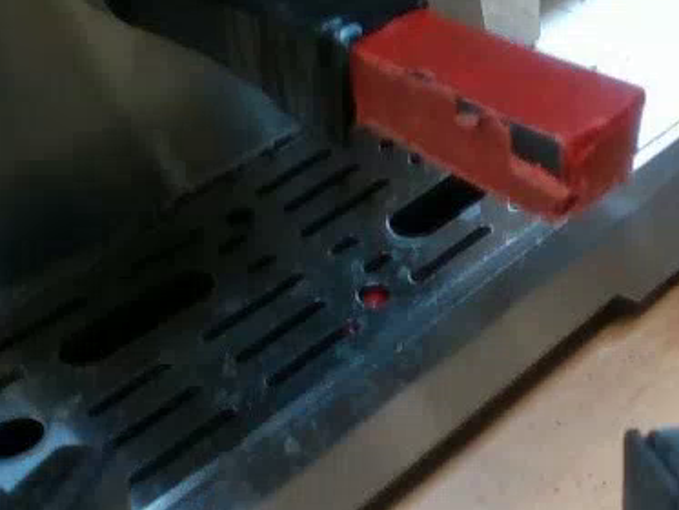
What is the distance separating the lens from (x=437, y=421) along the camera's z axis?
0.335m

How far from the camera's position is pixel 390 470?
12.83 inches

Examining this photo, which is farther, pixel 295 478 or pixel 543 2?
pixel 543 2

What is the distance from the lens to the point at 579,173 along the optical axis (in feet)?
0.521

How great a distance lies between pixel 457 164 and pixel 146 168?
0.751 feet

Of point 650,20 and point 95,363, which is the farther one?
point 650,20

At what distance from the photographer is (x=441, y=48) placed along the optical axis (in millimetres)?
179

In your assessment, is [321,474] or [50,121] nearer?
[321,474]

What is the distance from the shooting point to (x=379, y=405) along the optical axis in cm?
31.8

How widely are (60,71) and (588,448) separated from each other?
20.7 centimetres

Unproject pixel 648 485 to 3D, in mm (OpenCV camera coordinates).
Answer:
(30, 23, 108)

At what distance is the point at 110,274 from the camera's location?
372 millimetres

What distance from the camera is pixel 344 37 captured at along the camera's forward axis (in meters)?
0.183

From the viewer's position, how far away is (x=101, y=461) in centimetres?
10.9

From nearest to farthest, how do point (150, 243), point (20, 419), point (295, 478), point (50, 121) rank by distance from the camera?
point (295, 478), point (20, 419), point (50, 121), point (150, 243)

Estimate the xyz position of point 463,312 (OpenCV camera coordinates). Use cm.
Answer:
(3.8, 1.8, 34.1)

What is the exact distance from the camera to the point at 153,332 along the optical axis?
347 mm

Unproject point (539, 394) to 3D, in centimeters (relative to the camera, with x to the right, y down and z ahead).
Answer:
(7.0, 4.9, 38.2)

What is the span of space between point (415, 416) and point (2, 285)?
0.468ft

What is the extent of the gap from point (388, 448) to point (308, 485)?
31 mm

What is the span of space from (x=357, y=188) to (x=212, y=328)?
0.084 m

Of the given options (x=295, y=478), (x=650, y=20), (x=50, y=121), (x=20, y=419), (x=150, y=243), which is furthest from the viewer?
(x=650, y=20)
